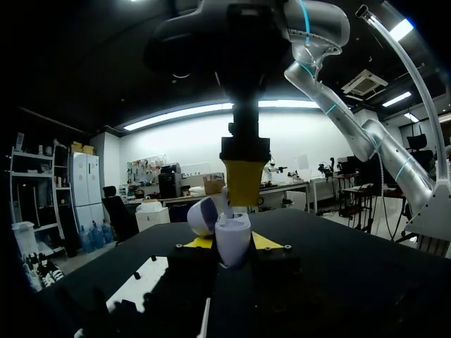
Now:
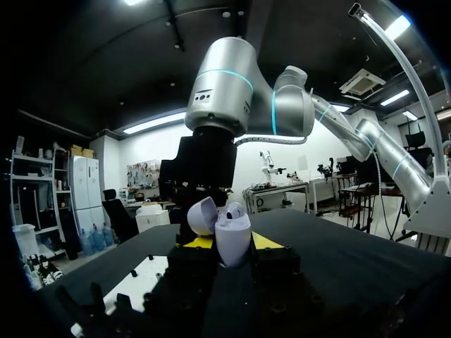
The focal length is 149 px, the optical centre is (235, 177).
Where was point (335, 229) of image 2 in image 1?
[336, 229]
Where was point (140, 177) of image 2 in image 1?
[140, 174]
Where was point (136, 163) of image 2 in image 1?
[136, 160]
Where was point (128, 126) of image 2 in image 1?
[129, 123]
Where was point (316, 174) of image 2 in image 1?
[317, 174]
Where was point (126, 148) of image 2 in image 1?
[126, 144]
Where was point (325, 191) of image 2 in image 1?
[325, 191]
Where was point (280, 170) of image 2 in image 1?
[281, 169]
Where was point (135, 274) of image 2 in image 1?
[138, 277]
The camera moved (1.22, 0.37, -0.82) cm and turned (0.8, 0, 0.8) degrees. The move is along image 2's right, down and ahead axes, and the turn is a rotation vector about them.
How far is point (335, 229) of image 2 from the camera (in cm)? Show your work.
Same point in image 1: (336, 229)
Lens distortion: too large to triangulate
Depth: about 30.7 cm
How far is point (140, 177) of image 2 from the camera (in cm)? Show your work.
Same point in image 1: (140, 174)
Lens distortion: too large to triangulate
Depth: about 305.7 cm
